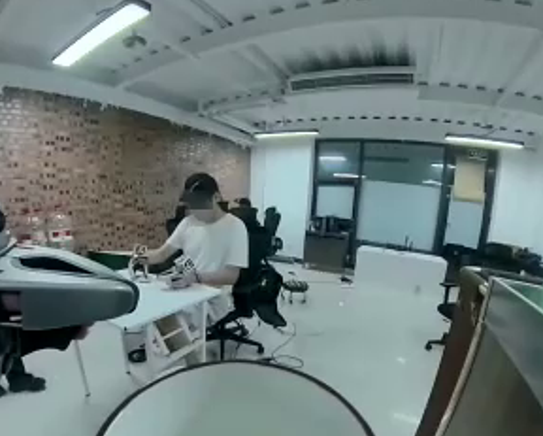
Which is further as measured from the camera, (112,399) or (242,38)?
(242,38)

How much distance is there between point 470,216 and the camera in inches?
186.36

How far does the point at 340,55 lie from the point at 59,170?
329.6 centimetres

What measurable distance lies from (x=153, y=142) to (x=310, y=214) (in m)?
3.094

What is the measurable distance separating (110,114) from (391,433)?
13.958 ft

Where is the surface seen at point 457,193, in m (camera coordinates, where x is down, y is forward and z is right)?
(-0.578, 4.828, 3.280)

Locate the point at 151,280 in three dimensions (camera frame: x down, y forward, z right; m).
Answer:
(0.326, 1.484, -0.669)

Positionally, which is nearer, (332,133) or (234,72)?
(234,72)

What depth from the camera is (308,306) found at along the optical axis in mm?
3304

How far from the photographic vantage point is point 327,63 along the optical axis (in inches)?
133.34

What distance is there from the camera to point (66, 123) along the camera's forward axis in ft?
9.233

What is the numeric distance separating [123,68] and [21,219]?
86.41 inches

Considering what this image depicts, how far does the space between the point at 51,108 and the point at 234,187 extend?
3.771 meters

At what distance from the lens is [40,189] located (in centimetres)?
253.3

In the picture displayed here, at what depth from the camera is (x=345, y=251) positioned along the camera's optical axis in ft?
17.129

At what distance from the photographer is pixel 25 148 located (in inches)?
93.99

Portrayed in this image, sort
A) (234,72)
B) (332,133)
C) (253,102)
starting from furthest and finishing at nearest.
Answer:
(332,133)
(253,102)
(234,72)

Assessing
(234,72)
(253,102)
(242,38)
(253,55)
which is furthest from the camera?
(253,102)

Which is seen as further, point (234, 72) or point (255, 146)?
point (255, 146)

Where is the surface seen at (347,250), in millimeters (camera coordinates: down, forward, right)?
(556, 5282, 1421)

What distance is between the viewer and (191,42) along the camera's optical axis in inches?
111.58

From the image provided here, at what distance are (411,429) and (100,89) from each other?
445.5cm

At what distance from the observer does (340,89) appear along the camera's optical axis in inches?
129.93
